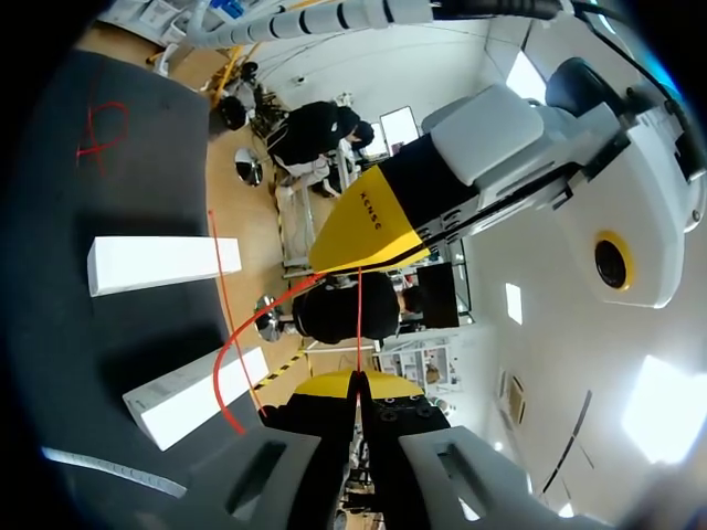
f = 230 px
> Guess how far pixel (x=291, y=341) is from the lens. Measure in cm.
195.1 centimetres
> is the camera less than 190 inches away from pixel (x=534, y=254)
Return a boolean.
true
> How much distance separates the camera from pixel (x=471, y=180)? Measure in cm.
5.9 centimetres
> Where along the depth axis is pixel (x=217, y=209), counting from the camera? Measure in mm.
1333 millimetres
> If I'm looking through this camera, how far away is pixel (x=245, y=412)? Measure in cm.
42.9 centimetres
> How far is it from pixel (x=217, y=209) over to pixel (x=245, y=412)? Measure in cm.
136.8 centimetres
